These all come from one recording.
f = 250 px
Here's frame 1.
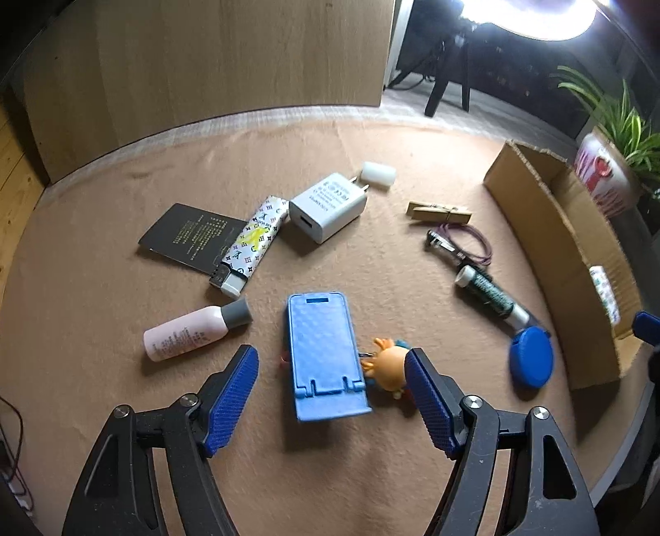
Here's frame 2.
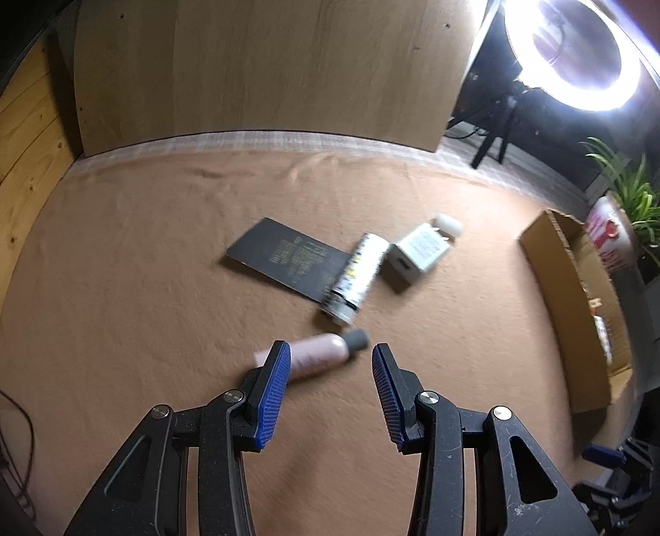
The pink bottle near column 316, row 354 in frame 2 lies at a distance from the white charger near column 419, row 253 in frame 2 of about 112 mm.
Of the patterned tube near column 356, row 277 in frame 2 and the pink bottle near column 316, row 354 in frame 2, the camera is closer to the pink bottle.
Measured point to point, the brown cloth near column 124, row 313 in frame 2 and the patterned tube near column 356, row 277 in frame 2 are 178 mm apart.
